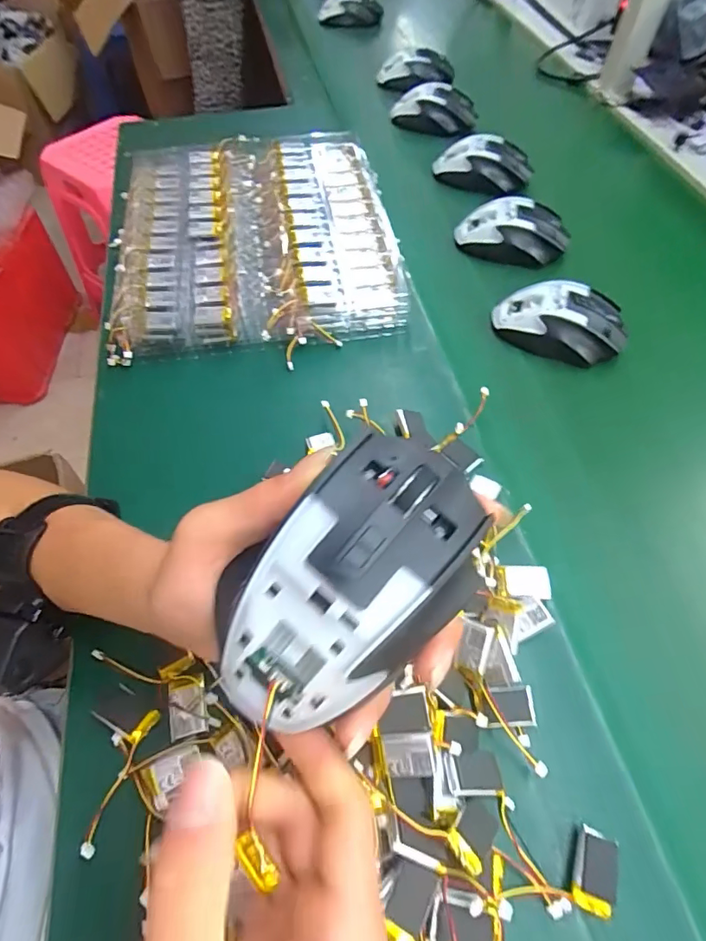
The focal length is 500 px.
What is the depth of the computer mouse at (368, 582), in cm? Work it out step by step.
Opposite edges: (229, 703), (463, 469)
True size: about 12.0 cm
Apparent size = sqrt((463 - 229)^2 + (703 - 469)^2) = 331 px
Depth = focal length * true size / apparent size = 500 * 12.0 / 331 = 18.1 cm
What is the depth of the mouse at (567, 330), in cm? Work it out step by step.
Opposite edges: (494, 306), (625, 342)
True size: about 12.3 cm
Apparent size = sqrt((625 - 494)^2 + (342 - 306)^2) = 136 px
Depth = focal length * true size / apparent size = 500 * 12.3 / 136 = 45.2 cm
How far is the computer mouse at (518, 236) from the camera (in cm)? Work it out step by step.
Opposite edges: (455, 227), (567, 246)
True size: about 12.0 cm
Apparent size = sqrt((567 - 455)^2 + (246 - 227)^2) = 114 px
Depth = focal length * true size / apparent size = 500 * 12.0 / 114 = 52.6 cm
